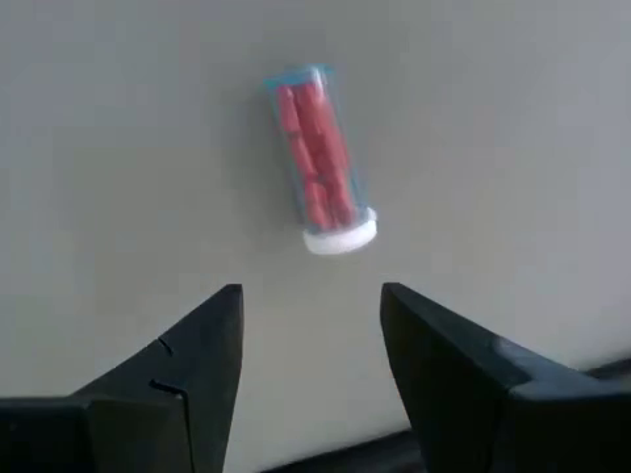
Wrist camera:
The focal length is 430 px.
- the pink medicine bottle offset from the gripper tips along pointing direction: 5.3 centimetres.
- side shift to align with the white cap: Right 1.1 centimetres.
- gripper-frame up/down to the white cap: Up 0.3 centimetres.
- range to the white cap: 15.1 centimetres.
